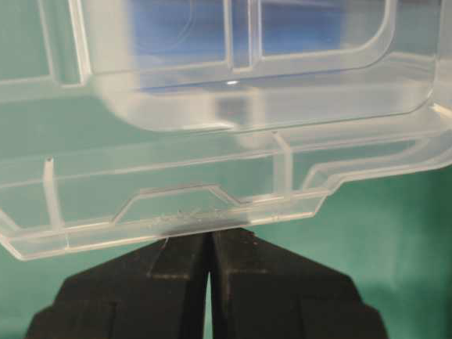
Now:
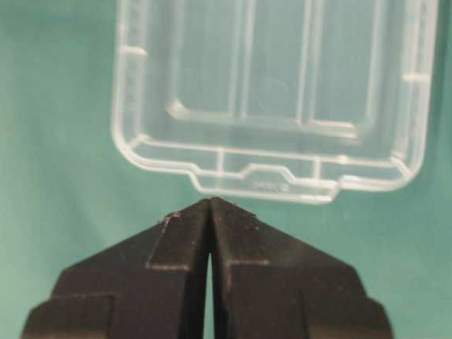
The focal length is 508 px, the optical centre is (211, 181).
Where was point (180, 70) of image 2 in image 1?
out of view
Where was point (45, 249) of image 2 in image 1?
out of view
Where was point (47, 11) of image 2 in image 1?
out of view
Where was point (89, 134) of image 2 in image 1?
out of view
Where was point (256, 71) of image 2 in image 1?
out of view
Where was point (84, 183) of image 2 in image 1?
out of view
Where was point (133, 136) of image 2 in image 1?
out of view
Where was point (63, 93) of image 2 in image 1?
out of view
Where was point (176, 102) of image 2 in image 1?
out of view
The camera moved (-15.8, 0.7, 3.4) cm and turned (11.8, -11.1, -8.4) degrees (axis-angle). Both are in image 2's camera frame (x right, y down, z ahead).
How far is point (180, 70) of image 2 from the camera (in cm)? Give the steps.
Match in image 1: out of view, so can't triangulate
Depth: about 32.9 cm
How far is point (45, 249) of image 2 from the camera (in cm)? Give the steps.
Match in image 1: out of view, so can't triangulate
Depth: about 33.8 cm
